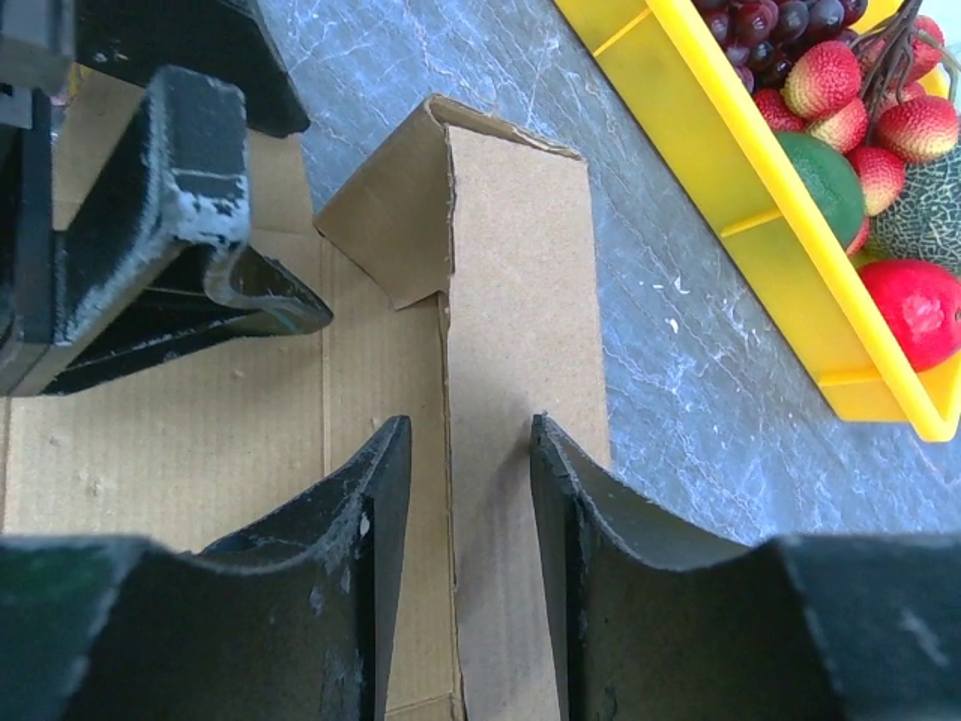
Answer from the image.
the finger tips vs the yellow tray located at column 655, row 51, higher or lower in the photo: lower
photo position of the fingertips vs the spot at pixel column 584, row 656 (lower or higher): higher
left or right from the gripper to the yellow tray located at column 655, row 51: right
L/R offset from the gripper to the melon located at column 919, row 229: right 29.3 centimeters
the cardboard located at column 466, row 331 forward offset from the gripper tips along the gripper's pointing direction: 1.8 centimeters
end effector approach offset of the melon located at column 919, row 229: 22.2 centimeters
